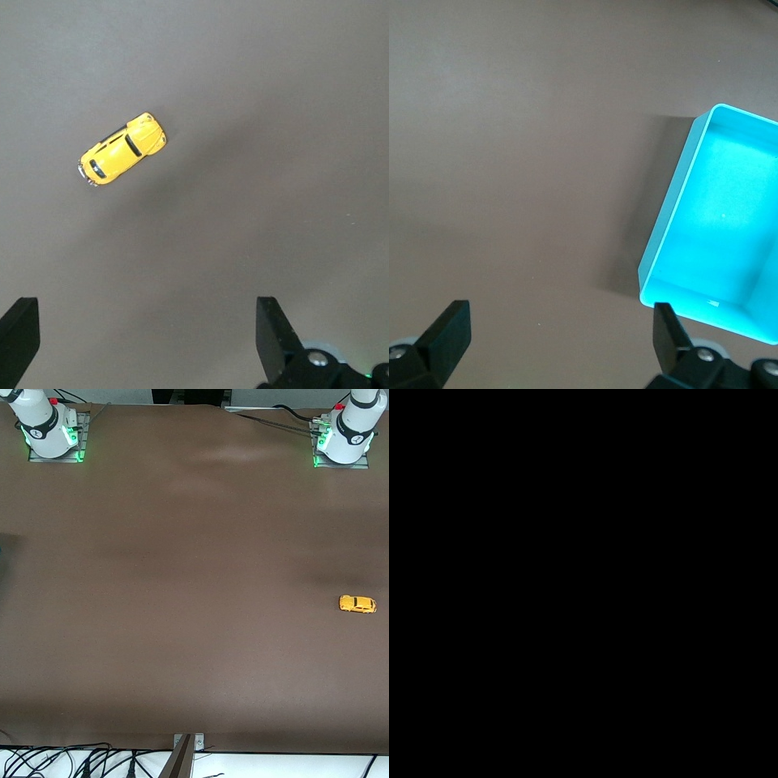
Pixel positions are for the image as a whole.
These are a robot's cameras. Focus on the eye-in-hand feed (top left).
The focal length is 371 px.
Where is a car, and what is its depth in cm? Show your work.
Position in the image: (122, 149)
Edges: (83, 176), (161, 125)
Span in the image = sqrt((161 - 83)^2 + (176 - 125)^2) = 93 px
Real span ≈ 11.3 cm
Depth = focal length * real span / span in the image = 371 * 11.3 / 93 = 45.1 cm
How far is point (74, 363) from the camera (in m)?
0.52
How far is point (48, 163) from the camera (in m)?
0.45
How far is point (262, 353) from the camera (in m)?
0.14
